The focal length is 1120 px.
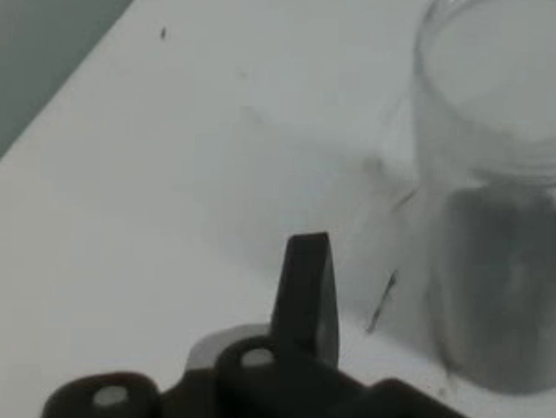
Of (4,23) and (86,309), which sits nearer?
(86,309)

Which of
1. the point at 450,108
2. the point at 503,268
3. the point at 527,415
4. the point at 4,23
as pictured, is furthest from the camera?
the point at 4,23

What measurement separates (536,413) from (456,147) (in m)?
0.16

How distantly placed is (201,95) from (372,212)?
0.313 feet

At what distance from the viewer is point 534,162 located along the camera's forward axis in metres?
0.27

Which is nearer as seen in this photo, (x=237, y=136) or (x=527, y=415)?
(x=527, y=415)

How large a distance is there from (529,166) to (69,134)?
0.27 metres

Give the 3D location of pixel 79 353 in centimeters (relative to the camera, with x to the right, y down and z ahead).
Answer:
(-7.4, 5.4, 44.1)

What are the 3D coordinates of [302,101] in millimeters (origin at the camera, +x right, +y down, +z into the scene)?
(10, -46, 480)

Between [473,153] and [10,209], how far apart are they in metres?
0.26

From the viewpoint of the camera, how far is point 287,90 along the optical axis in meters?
0.48

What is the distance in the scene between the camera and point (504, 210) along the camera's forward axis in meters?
0.29

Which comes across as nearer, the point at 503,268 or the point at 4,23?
the point at 503,268

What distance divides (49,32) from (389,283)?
1.174ft

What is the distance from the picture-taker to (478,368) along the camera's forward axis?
1.295ft

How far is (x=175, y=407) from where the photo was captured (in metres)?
0.14

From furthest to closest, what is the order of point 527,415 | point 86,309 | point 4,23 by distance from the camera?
1. point 4,23
2. point 86,309
3. point 527,415

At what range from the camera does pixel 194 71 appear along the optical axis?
1.626 feet

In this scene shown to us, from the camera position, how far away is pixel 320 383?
13.3 centimetres

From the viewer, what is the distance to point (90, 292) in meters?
0.45

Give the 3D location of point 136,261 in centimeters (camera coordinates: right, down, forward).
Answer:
(-5.5, 2.0, 45.6)

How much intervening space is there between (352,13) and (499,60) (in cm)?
23.0

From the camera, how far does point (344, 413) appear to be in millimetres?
119
